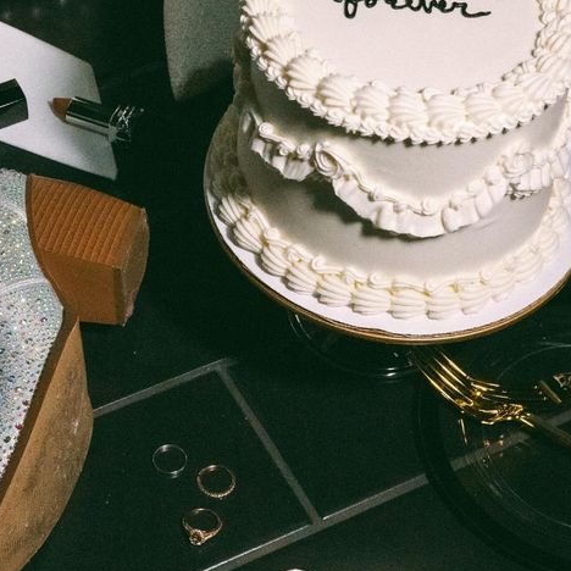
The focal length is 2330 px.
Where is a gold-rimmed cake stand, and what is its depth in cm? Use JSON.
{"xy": [425, 326], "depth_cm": 115.3}
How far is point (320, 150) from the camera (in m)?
1.111
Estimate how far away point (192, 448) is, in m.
1.271
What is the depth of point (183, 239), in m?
1.357
